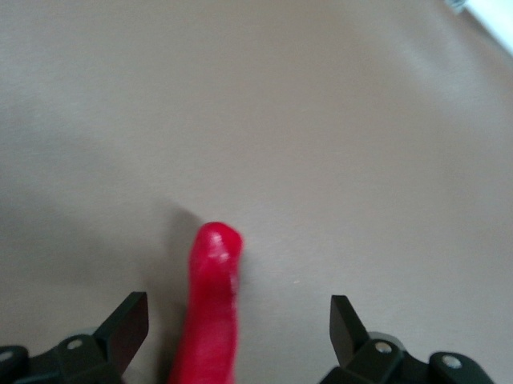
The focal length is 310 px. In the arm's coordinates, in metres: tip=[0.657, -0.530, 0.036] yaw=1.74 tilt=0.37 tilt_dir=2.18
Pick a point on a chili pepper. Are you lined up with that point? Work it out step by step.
Chili pepper: at (211, 316)
Going straight down, the gripper lands at: (235, 308)
Offset right in the picture ≈ -0.014 m
Offset up in the picture ≈ -0.002 m
Picture right, in the arm's axes = (cos(yaw), sin(yaw)) = (cos(1.74), sin(1.74)) = (-0.168, 0.986)
Picture up, in the arm's axes = (-sin(yaw), cos(yaw)) = (-0.986, -0.168)
Move = offset right × picture right + offset up × picture up = -0.014 × (-0.168, 0.986) + (-0.002) × (-0.986, -0.168) = (0.004, -0.013) m
Goal = tip + move = (0.657, -0.530) + (0.004, -0.013) = (0.661, -0.543) m
Length of the move = √(0.004² + (-0.013)²) = 0.014 m
Lined up (within 0.02 m)? 0.014 < 0.02, so yes
